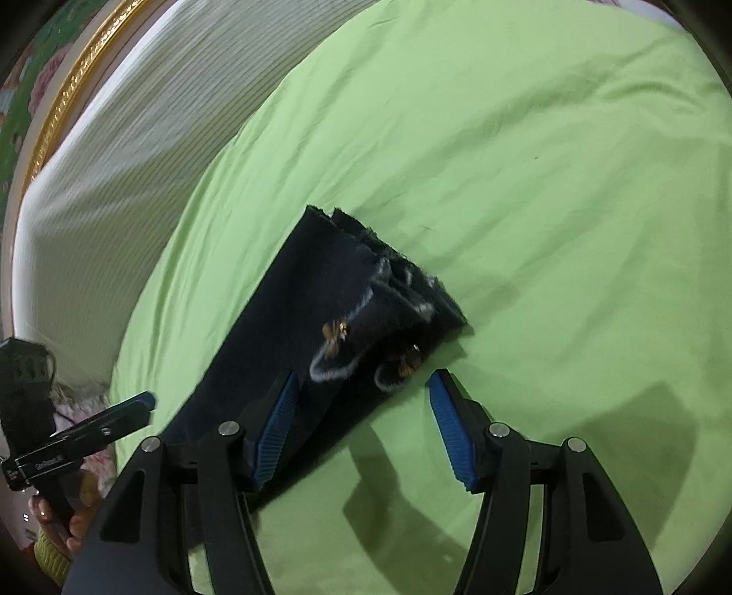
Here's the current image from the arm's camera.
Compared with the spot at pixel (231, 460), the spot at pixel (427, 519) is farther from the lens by 3.7 centimetres.
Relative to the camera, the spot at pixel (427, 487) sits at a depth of 10.6 centimetres.
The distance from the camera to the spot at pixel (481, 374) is 11.1 centimetres.
